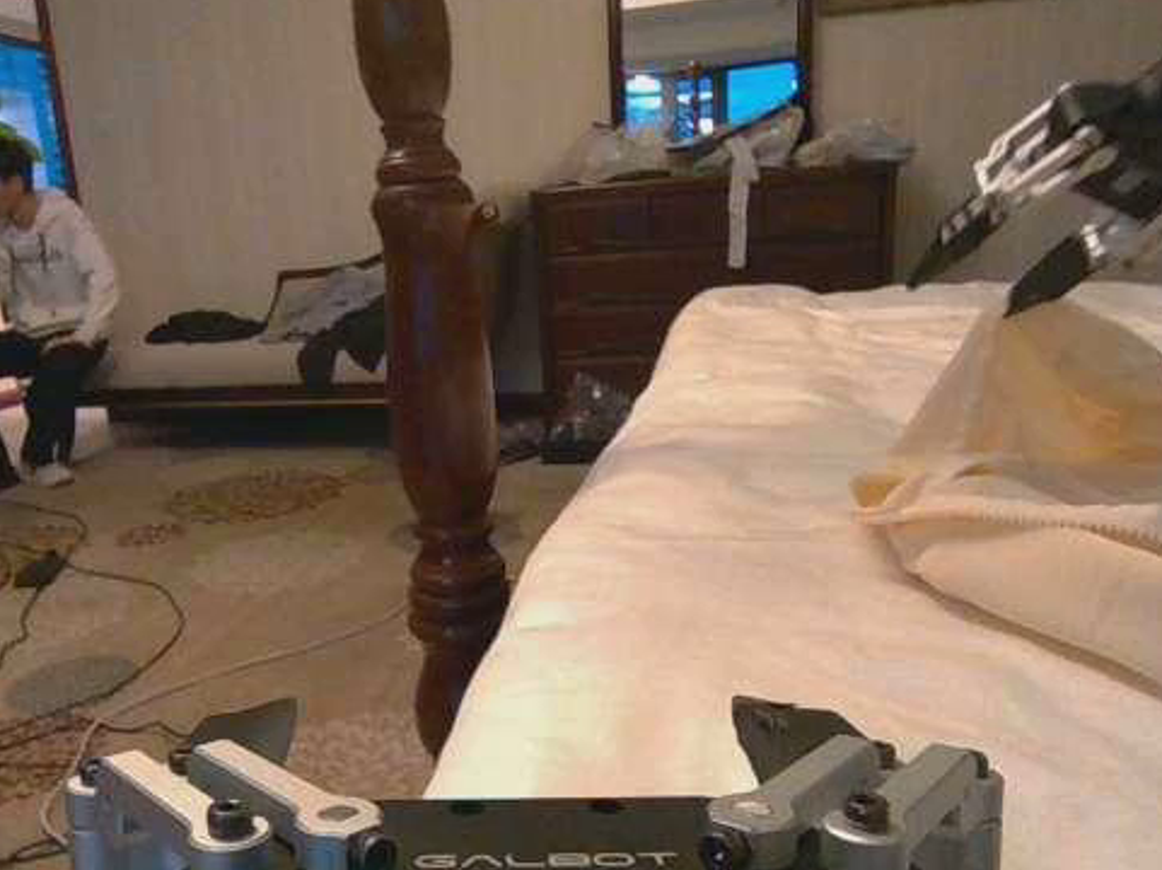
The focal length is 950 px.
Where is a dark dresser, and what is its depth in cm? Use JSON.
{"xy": [624, 250], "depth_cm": 326.0}
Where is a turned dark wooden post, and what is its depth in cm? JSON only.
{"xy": [431, 218], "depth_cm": 80.6}
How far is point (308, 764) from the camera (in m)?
1.497
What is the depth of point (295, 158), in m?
3.994
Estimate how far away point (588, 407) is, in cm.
333.5
